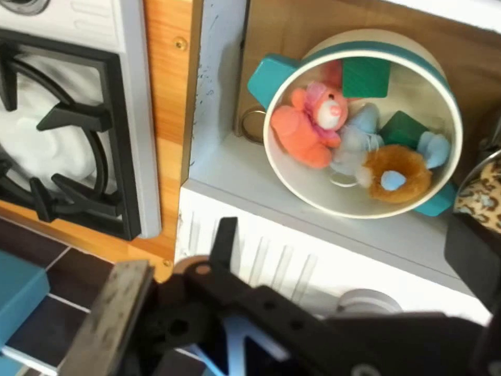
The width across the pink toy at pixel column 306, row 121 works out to 1.8 inches.
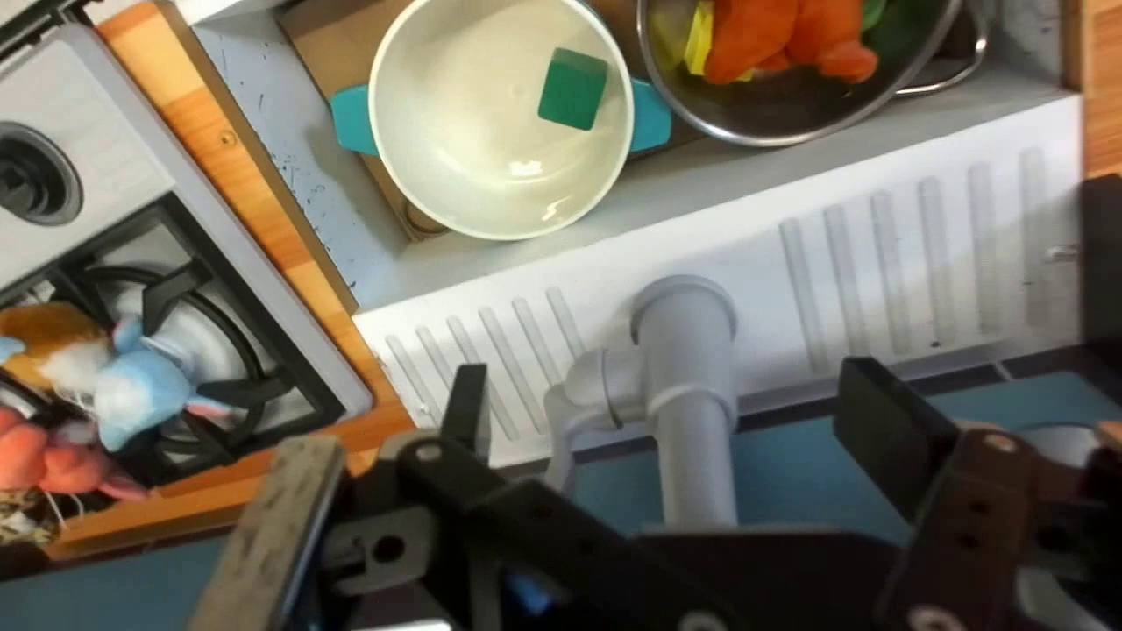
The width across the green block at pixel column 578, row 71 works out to 1.1 inches.
